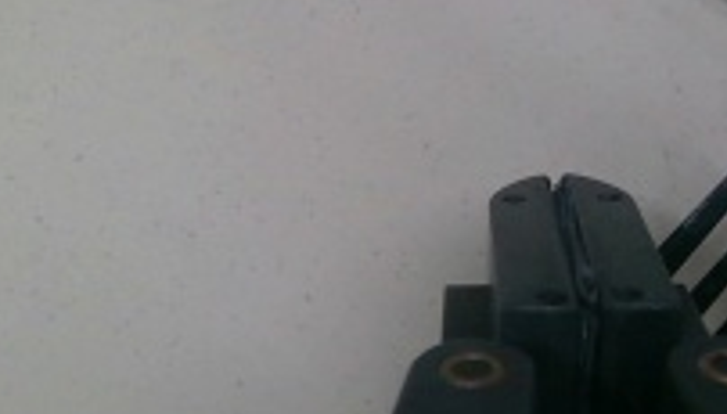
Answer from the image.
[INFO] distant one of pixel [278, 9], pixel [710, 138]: Pixel [278, 9].
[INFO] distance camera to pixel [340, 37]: 0.128 m.
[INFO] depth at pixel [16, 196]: 0.133 m.
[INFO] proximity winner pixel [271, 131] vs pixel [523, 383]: Pixel [523, 383].
